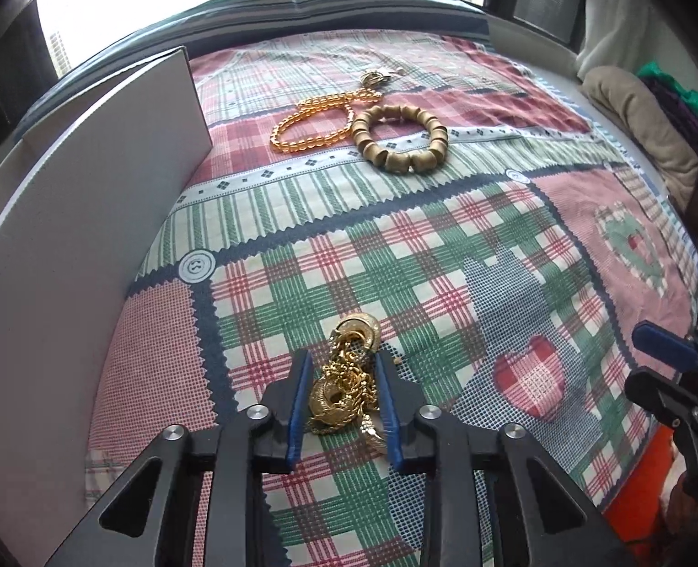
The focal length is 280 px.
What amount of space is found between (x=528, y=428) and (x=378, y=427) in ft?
0.25

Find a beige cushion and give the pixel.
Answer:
[636, 117]

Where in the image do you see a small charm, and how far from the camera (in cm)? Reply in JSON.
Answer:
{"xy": [376, 77], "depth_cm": 26.4}

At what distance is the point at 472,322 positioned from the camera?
0.439ft

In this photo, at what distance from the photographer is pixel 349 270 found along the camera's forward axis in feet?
0.49

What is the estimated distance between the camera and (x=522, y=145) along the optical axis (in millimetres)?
224

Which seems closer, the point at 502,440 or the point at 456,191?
the point at 502,440

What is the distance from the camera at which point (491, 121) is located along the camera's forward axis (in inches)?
9.30

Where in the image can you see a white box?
(83, 213)

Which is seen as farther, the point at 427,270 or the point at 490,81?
the point at 490,81

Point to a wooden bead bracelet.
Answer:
[401,137]

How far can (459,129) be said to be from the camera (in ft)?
0.71

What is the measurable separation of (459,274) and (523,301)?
0.04 m

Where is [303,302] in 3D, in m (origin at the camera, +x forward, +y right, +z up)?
(0.140, -0.023, -0.010)

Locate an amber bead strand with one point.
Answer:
(316, 121)

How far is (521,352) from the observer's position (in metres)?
0.13

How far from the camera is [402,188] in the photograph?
0.585 feet

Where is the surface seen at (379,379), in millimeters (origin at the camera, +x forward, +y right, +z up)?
(101, 12, -36)

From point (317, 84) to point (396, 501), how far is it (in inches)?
14.78

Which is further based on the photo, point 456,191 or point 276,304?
point 456,191

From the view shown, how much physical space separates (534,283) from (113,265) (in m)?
0.25

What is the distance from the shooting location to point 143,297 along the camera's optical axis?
0.14 metres
